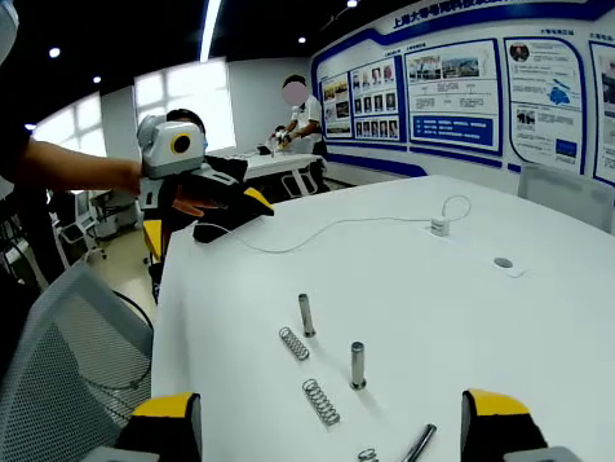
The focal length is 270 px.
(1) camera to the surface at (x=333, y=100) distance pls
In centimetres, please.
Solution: 418.0
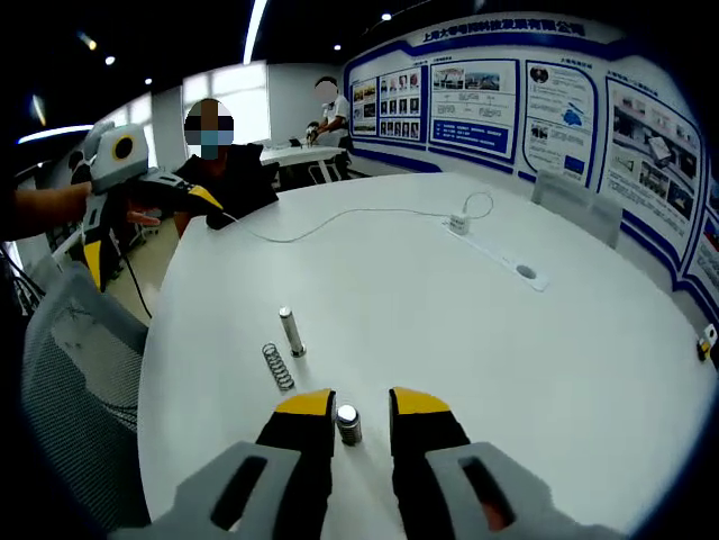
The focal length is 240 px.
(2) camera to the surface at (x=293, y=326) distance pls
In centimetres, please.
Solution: 20.5
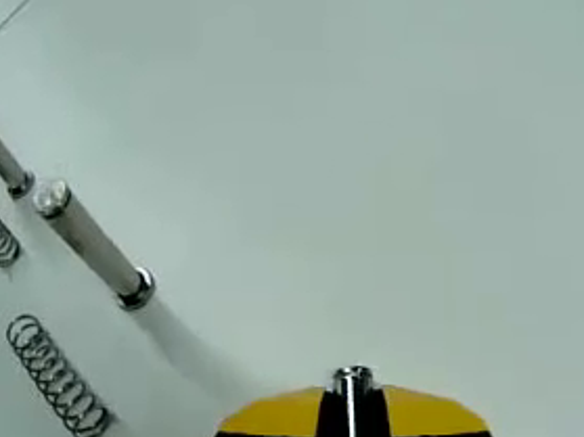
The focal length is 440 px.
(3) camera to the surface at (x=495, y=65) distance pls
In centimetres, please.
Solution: 19.6
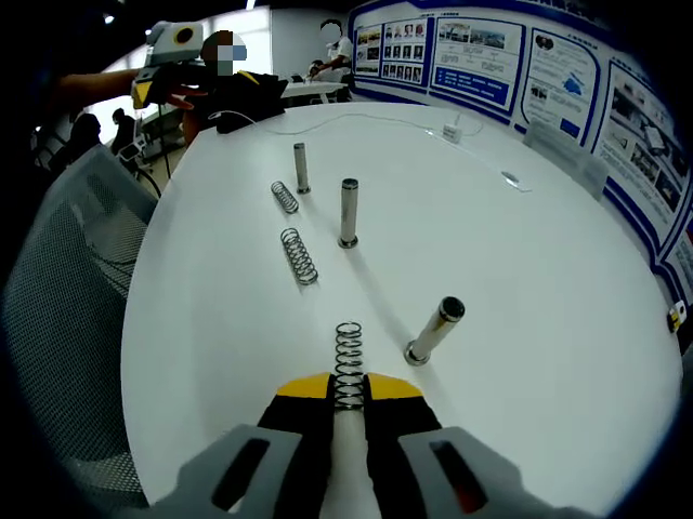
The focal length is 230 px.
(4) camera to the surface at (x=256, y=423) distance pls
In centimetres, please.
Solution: 9.8
